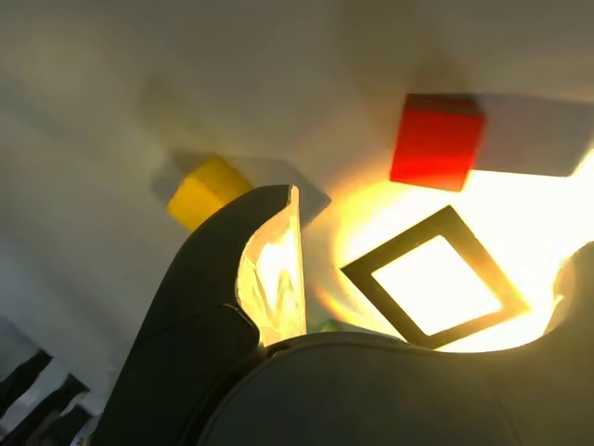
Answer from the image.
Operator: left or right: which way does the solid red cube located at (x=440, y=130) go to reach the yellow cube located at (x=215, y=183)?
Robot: left
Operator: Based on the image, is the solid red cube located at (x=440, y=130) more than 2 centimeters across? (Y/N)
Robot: Y
